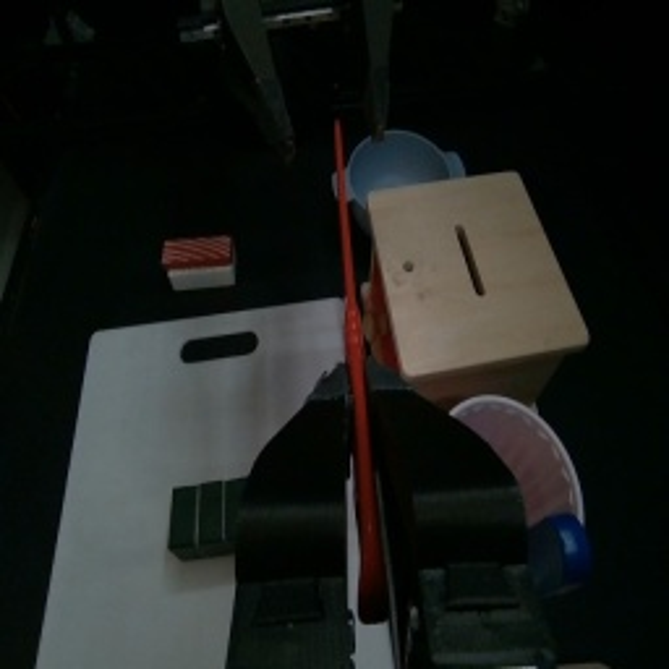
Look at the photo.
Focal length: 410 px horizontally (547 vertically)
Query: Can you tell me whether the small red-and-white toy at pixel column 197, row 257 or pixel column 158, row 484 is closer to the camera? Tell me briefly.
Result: Pixel column 158, row 484, it seems.
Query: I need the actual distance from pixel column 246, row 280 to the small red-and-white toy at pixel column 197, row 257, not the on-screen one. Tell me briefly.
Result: About 57 millimeters apart.
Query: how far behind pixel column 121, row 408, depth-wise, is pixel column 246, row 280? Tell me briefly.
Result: Roughly 68 millimeters farther from the camera.
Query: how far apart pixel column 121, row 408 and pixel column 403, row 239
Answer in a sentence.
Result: It's about 295 millimeters.
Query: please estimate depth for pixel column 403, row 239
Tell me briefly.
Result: Somewhere near 338 millimeters.
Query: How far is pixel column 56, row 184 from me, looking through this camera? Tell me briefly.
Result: Depth: 528 millimeters.
